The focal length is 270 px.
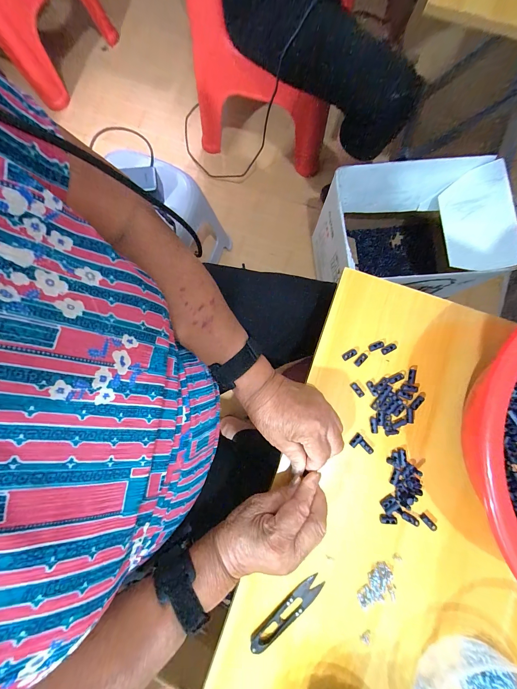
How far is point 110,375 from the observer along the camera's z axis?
173mm

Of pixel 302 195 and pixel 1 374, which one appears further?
pixel 302 195

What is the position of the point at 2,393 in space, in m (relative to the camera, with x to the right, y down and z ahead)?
(-0.123, 0.023, 0.131)

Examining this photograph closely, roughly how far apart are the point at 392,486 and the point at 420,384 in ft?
0.42

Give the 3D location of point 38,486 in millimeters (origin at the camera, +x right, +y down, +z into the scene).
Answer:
(-116, 75, 143)

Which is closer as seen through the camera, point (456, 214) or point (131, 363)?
point (131, 363)

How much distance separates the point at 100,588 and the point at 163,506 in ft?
0.26

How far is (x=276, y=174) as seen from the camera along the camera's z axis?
0.95 m

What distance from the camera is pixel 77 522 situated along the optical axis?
154mm

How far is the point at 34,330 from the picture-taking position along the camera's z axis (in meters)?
0.14

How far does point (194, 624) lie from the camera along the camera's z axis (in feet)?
0.84

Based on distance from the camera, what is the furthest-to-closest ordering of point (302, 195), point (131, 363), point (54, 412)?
point (302, 195) → point (131, 363) → point (54, 412)

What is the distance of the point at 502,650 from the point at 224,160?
1267 mm

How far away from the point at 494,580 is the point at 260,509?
0.28 meters

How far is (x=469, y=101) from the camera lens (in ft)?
3.17

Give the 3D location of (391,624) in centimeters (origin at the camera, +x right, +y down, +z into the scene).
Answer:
(15.0, 31.4, 30.4)

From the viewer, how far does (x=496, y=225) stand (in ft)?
2.09

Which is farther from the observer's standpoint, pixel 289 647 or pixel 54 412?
pixel 289 647

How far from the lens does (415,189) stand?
0.71 metres

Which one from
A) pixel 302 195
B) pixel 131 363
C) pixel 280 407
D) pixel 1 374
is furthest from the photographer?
pixel 302 195

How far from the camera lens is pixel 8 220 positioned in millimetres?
132

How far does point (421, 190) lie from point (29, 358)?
2.935ft

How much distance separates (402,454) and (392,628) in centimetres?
18.8
